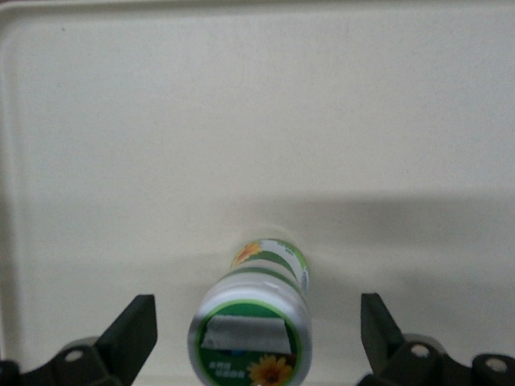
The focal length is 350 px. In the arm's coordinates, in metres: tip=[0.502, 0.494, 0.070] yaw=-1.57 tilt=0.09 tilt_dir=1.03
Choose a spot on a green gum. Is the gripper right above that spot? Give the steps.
Green gum: at (253, 327)
Going straight down, the gripper lands at: (260, 297)
Offset right in the picture ~ -0.001 m
Offset up in the picture ~ -0.008 m
Picture right, in the arm's axes = (cos(yaw), sin(yaw)) = (cos(-1.57), sin(-1.57)) = (0.001, -1.000)
Picture up, in the arm's axes = (-sin(yaw), cos(yaw)) = (1.000, 0.001)
Move = offset right * picture right + offset up * picture up = -0.001 * (0.001, -1.000) + (-0.008) * (1.000, 0.001) = (-0.008, 0.001) m
Goal = tip + move = (0.502, 0.494) + (-0.008, 0.001) = (0.494, 0.495) m
Distance to move = sqrt((-0.008)**2 + 0.001**2) = 0.008 m
Lined up (within 0.02 m)? 0.008 < 0.02, so yes
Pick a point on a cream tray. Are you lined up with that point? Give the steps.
Cream tray: at (351, 111)
Going straight down, the gripper lands at: (260, 297)
Offset right in the picture ~ 0.048 m
Offset up in the picture ~ 0.087 m
Picture right, in the arm's axes = (cos(yaw), sin(yaw)) = (cos(-1.57), sin(-1.57)) = (0.001, -1.000)
Picture up, in the arm's axes = (-sin(yaw), cos(yaw)) = (1.000, 0.001)
Move = offset right * picture right + offset up * picture up = 0.048 * (0.001, -1.000) + 0.087 * (1.000, 0.001) = (0.087, -0.048) m
Goal = tip + move = (0.502, 0.494) + (0.087, -0.048) = (0.589, 0.446) m
Distance to move = sqrt(0.087**2 + (-0.048)**2) = 0.099 m
Lined up (within 0.02 m)? 0.099 >= 0.02, so no
